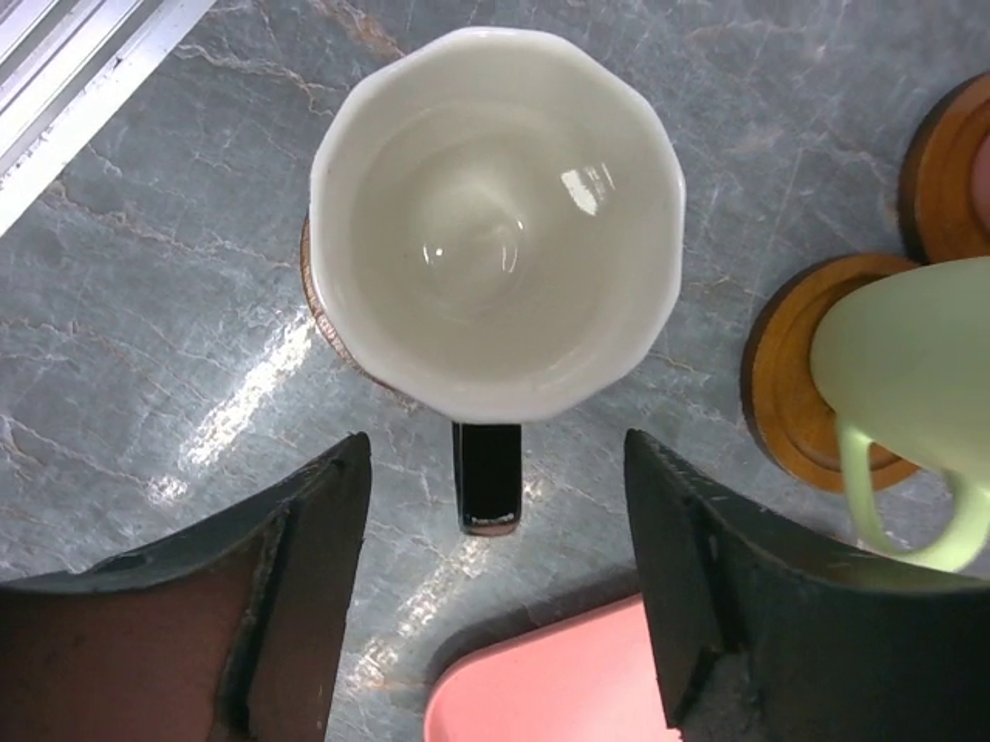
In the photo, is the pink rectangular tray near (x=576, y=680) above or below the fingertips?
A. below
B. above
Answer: A
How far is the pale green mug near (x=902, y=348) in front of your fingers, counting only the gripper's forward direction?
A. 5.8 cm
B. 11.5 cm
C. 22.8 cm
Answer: A
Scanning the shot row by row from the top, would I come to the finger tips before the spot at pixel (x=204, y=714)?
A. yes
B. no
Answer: A
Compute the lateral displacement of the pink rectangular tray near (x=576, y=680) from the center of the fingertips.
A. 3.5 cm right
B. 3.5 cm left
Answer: A
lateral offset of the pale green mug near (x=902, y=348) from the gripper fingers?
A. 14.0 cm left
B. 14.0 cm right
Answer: B
